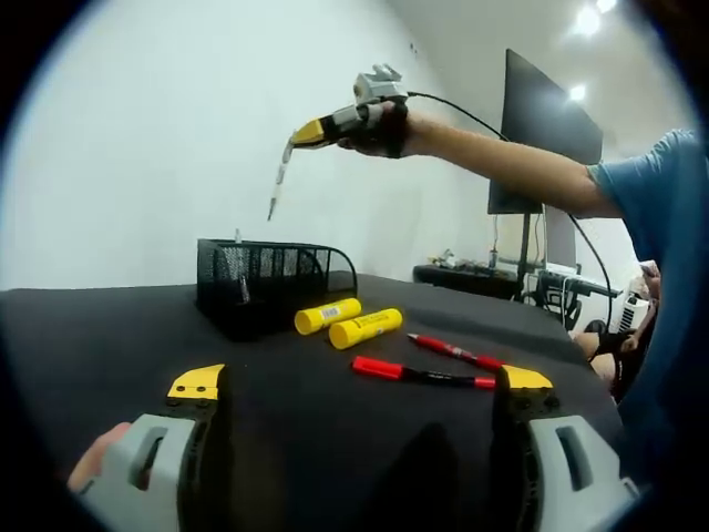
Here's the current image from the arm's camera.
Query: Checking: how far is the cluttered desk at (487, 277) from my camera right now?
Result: It's about 119.1 centimeters away.
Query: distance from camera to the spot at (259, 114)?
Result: Its depth is about 45.9 centimeters.
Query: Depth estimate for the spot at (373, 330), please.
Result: It's 27.0 centimeters away.
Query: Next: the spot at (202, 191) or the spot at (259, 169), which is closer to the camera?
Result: The spot at (202, 191), by the look of it.
